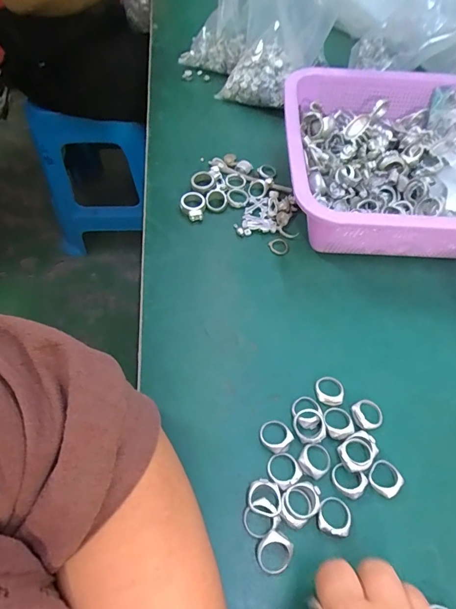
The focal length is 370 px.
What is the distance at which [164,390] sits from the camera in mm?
301

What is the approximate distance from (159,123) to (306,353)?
13.66 inches

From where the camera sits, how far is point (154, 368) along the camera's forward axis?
0.31 m

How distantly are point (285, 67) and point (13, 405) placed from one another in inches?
18.93

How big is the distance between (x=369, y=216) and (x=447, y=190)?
0.470ft

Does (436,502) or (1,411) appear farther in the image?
(436,502)

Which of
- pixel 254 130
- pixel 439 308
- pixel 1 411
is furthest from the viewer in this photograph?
pixel 254 130

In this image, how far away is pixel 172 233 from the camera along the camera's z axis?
0.38m

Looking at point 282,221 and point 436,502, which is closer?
point 436,502

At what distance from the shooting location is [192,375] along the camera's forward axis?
31.1cm

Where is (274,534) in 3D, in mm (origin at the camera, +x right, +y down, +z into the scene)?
(30, 150, 244)

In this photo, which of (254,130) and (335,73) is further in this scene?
(254,130)

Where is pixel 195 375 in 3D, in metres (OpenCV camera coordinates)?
(-0.027, 0.059, 0.311)

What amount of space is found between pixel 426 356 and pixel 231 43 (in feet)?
1.59

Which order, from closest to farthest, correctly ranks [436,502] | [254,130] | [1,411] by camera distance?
[1,411]
[436,502]
[254,130]

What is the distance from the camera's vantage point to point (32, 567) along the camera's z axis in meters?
0.18

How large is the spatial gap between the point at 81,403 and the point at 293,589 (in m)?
0.18

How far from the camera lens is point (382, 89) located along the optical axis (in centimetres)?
41.0

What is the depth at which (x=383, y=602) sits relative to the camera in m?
0.18

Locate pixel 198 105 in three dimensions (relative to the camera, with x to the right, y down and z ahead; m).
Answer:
(-0.039, -0.266, 0.501)

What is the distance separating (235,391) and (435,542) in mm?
171

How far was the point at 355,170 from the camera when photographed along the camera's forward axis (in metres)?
0.39

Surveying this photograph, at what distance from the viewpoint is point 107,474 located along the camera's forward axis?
0.18 meters
